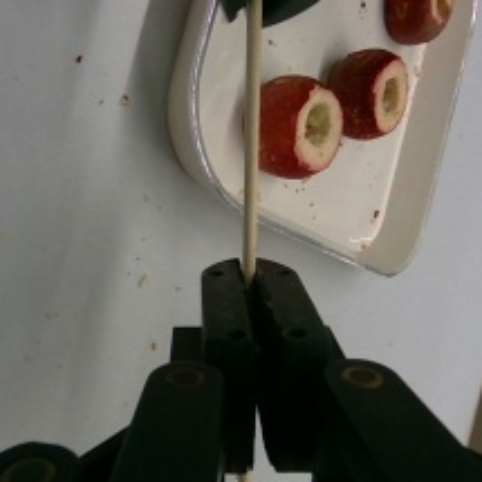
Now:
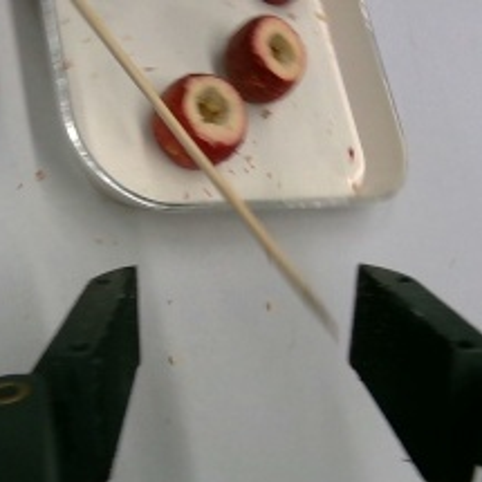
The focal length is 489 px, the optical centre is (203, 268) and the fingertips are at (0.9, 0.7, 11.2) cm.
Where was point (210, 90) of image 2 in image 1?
[322, 105]
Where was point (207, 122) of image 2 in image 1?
[306, 137]
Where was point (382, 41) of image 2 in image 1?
[451, 126]
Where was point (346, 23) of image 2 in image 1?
[432, 91]
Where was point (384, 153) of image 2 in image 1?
[401, 230]
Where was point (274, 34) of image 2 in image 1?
[393, 80]
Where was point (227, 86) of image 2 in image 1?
[338, 110]
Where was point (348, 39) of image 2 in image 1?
[427, 107]
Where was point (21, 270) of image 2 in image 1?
[66, 196]
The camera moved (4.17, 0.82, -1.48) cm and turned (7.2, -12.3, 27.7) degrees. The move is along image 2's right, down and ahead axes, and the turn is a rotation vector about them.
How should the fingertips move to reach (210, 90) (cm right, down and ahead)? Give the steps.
Match in image 1: (322, 105)
Lens distortion: small
Corrected for the turn = (322, 105) rotated by (-7.2, 12.3, -27.7) degrees = (350, 100)
Shift in x = 350 - 210 = 140 px
Pixels from centre = 350 - 203 = 147 px
Depth = (focal length * move right - pixels from centre * move ahead) / shift = (489 * 4.17 - 147 * (-1.48)) / 140 = (2039.13 - (-217.56)) / 140 = 2256.69 / 140 = 16.1 cm
Right of the camera = (x - centre x) * depth / focal length = (210 - 203) * 16.1 / 489 = 0.2 cm
Down from the camera = (y - centre y) * depth / focal length = (90 - 268) * 16.1 / 489 = -5.9 cm
Offset = (right, down, depth) - fingertips = (0.2, -5.9, 16.1) - (0.9, 0.7, 11.2) = (-0.7, -6.6, 4.9) cm
Between the fingers? no
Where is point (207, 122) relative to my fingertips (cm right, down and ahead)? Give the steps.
Match in image 1: (306, 137)
Lens distortion: small
Corrected for the turn = (306, 137) rotated by (-7.2, 12.3, -27.7) degrees = (351, 135)
Shift in x = 351 - 207 = 144 px
Pixels from centre = 351 - 203 = 148 px
Depth = (focal length * move right - pixels from centre * move ahead) / shift = (489 * 4.17 - 148 * (-1.48)) / 144 = (2039.13 - (-219.04)) / 144 = 2258.17 / 144 = 15.7 cm
Right of the camera = (x - centre x) * depth / focal length = (207 - 203) * 15.7 / 489 = 0.1 cm
Down from the camera = (y - centre y) * depth / focal length = (122 - 268) * 15.7 / 489 = -4.7 cm
Offset = (right, down, depth) - fingertips = (0.1, -4.7, 15.7) - (0.9, 0.7, 11.2) = (-0.8, -5.4, 4.5) cm
Between the fingers? no
